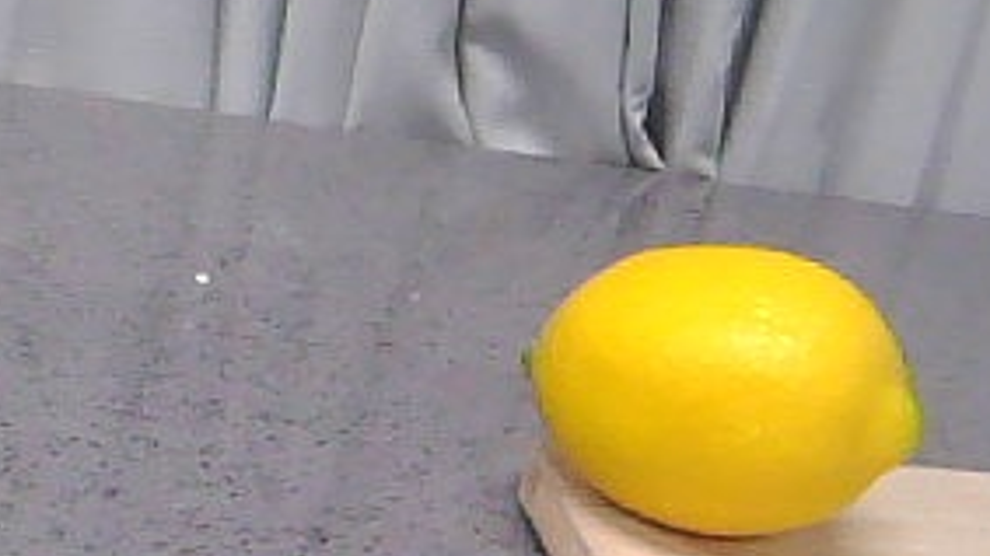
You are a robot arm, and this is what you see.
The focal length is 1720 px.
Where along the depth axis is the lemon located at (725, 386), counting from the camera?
Approx. 371mm.

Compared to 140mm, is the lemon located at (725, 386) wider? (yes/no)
No.

